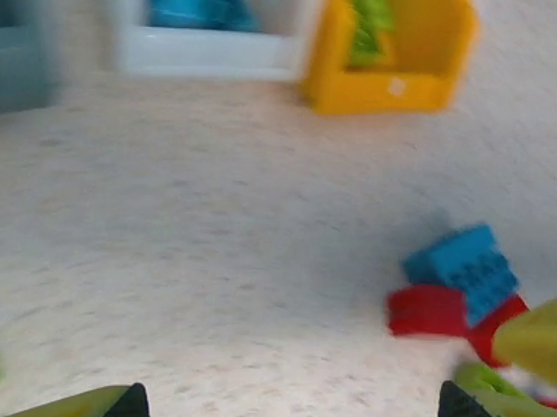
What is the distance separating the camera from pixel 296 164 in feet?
1.231

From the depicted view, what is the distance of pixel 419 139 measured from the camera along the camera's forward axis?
17.07 inches

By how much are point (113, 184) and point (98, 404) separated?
9.82 inches

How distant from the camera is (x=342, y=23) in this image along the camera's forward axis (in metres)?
0.327

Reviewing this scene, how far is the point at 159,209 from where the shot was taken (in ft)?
1.062

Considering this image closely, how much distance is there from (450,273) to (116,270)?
0.216 m

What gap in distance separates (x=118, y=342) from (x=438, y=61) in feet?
0.964

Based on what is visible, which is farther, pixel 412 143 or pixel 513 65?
pixel 513 65

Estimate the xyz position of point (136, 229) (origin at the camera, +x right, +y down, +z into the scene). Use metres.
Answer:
(-0.081, 0.012, 0.314)

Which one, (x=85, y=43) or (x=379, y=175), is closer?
(x=85, y=43)

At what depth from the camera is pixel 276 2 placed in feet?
1.184

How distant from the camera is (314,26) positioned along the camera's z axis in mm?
341

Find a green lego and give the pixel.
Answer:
(366, 6)

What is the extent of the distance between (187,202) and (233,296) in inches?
2.46

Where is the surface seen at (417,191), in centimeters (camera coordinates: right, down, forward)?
(10.6, -1.3, 41.7)

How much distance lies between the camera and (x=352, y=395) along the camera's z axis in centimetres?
34.3

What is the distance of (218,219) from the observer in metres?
0.339
